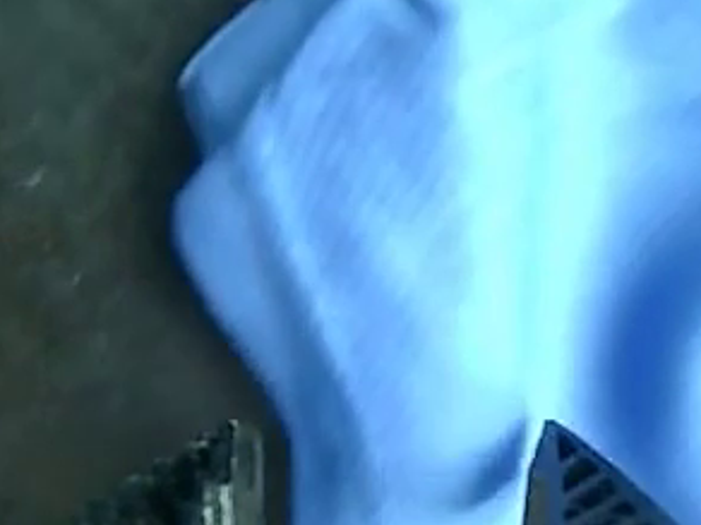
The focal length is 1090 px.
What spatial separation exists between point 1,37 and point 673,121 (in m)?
0.074

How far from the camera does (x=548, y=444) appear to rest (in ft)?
0.401

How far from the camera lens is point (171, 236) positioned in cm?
13.1

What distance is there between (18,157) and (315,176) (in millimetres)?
37

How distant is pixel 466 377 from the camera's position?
4.83 inches

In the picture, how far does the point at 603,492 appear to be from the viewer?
114mm

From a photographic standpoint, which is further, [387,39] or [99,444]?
[99,444]

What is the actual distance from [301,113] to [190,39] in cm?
1.7

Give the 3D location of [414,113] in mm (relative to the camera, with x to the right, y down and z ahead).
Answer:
(6, -15, 112)

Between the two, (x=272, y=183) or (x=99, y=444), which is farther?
(x=99, y=444)

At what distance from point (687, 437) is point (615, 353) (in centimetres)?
1.3

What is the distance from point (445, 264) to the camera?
0.390 ft

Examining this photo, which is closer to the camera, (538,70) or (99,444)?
(538,70)

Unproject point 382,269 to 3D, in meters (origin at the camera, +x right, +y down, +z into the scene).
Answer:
(0.003, 0.001, 0.118)

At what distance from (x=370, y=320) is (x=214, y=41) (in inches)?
1.37

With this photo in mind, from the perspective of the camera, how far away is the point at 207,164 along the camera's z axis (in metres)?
0.122

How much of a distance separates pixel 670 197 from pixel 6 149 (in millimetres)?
76

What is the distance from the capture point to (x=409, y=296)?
0.120 metres

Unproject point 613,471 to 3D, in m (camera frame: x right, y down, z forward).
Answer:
(0.028, 0.022, 0.117)

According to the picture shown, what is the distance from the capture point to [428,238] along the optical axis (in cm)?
11.8

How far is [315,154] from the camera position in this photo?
0.114 meters
